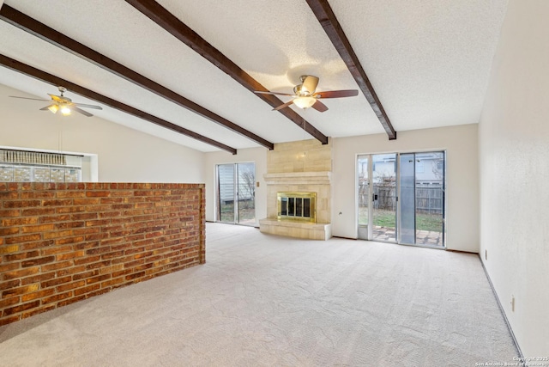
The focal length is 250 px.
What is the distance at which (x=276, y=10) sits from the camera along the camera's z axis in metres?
2.44

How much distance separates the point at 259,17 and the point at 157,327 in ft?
10.4

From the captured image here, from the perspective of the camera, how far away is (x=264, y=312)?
249cm

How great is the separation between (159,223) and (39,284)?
1342 millimetres

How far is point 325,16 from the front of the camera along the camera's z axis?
225 cm

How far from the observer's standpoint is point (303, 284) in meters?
3.20

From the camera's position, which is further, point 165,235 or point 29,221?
point 165,235

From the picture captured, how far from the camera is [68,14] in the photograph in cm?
281

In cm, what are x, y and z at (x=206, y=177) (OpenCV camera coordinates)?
(-246, -22, 891)

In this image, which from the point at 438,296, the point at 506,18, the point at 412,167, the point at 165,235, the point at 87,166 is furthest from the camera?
the point at 87,166

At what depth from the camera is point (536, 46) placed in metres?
1.50

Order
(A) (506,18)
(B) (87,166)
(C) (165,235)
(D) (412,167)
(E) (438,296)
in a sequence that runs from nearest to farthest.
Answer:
1. (A) (506,18)
2. (E) (438,296)
3. (C) (165,235)
4. (D) (412,167)
5. (B) (87,166)

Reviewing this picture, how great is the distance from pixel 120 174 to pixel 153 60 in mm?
4324

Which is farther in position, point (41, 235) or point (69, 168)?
point (69, 168)

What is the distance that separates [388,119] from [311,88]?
6.88ft

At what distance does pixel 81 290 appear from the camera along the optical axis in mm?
2764

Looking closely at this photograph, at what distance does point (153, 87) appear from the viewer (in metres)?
4.11

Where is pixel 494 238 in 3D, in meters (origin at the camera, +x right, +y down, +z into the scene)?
(2.63, 0.66, 2.95)

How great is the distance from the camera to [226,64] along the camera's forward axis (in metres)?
3.25

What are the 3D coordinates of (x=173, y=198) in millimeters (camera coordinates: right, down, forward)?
(-1516, 232, 3709)

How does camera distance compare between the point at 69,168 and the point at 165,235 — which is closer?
the point at 165,235

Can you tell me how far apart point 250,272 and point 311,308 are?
127 cm

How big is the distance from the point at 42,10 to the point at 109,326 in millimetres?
3490
